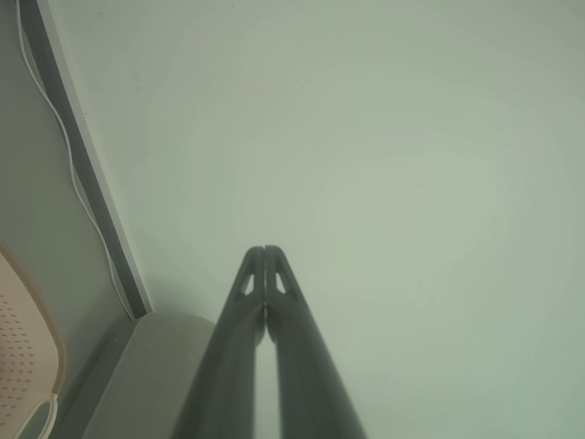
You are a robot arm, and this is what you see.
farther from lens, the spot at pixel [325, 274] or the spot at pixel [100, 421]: spot at pixel [325, 274]
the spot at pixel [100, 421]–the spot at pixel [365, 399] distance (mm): 950
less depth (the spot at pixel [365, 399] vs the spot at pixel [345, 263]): spot at pixel [345, 263]
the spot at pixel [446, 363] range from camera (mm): 1016
